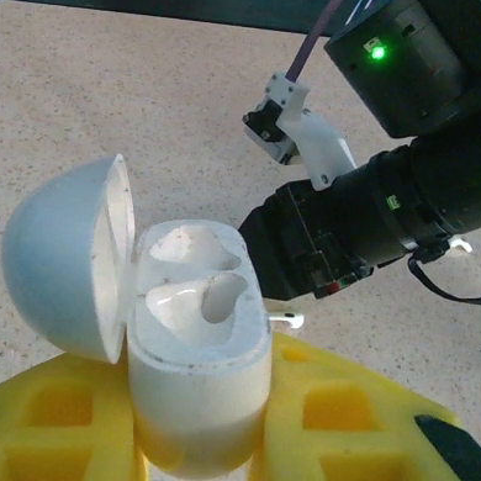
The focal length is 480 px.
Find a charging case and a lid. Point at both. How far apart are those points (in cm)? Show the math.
Charging case: pixel (180, 292), depth ≈ 7.3 cm
Lid: pixel (70, 234), depth ≈ 6.2 cm
Difference in the image plane ≈ 1.7 cm
Depth difference = 7.3 - 6.2 = 1.1 cm
Straight-line distance = sqrt(difference in the image plane^2 + depth difference^2) = sqrt(1.7^2 + 1.1^2) = 2.0 cm
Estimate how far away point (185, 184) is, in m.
0.434
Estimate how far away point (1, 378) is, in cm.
28.2
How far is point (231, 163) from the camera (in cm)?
47.3
